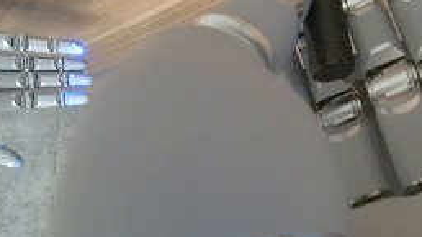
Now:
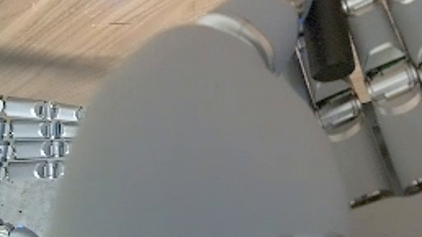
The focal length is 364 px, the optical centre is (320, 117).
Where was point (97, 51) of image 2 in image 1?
out of view
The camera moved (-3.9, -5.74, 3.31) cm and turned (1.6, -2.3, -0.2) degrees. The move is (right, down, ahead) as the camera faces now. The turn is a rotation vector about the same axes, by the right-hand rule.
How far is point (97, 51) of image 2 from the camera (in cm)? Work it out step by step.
Same point in image 1: out of view, so can't triangulate
Estimated depth ≈ 41.2 cm
